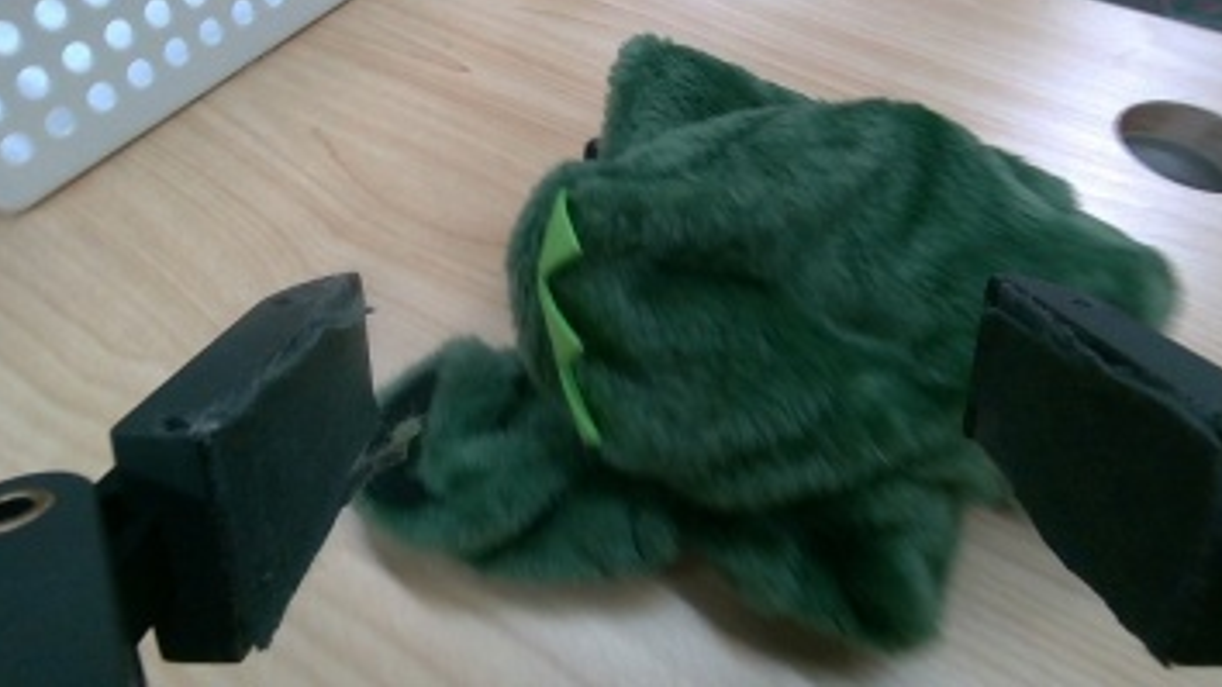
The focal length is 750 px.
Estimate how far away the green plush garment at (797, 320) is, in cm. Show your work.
True size ≈ 11.6 cm
Opposite edges: (621, 574), (939, 118)
Apparent size = sqrt((939 - 621)^2 + (574 - 118)^2) = 556 px
Depth = focal length * true size / apparent size = 750 * 11.6 / 556 = 15.6 cm
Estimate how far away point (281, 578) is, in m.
0.073
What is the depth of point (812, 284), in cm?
14.5
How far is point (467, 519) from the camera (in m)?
0.153
